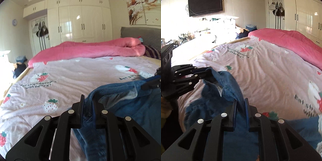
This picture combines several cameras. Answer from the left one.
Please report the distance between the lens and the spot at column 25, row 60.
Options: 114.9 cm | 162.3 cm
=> 162.3 cm
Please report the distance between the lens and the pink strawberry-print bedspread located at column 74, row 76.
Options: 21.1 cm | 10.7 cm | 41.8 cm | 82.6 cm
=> 41.8 cm
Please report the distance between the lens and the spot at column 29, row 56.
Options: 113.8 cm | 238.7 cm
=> 238.7 cm
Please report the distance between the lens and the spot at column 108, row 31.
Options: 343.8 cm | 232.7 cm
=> 232.7 cm
